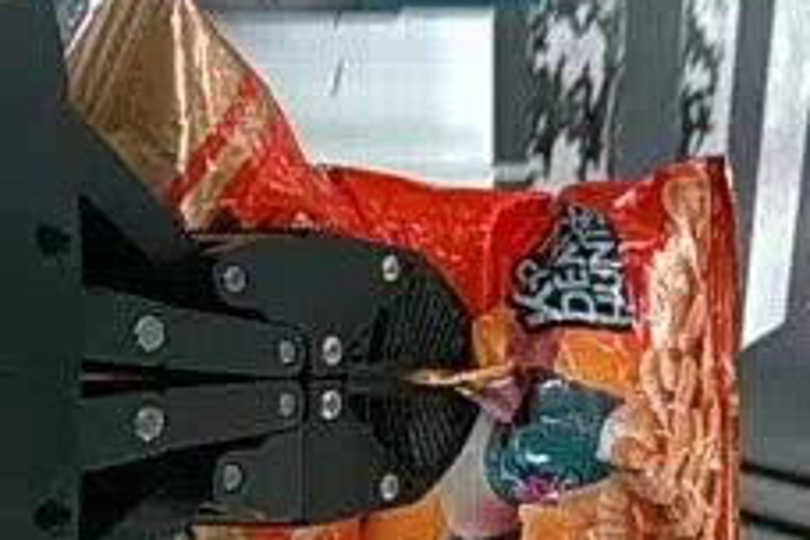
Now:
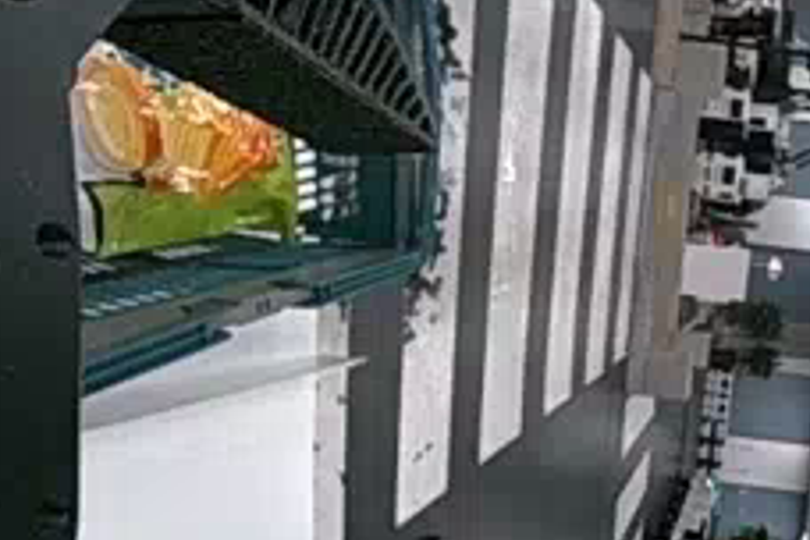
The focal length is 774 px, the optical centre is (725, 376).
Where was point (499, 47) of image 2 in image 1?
out of view
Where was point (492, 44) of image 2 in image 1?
out of view
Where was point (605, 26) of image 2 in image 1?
out of view
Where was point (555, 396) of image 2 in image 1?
out of view
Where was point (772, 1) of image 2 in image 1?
out of view
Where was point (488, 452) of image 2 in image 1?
[750, 338]
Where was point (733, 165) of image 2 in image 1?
out of view
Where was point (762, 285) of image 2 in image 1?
out of view
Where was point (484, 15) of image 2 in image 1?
out of view
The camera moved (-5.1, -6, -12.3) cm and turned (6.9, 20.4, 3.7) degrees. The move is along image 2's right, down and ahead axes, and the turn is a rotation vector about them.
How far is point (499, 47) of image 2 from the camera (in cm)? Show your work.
Same point in image 1: out of view, so can't triangulate
Depth by eye ≈ 291.2 cm
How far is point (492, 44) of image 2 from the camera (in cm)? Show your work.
Same point in image 1: out of view, so can't triangulate
Depth by eye ≈ 283.2 cm
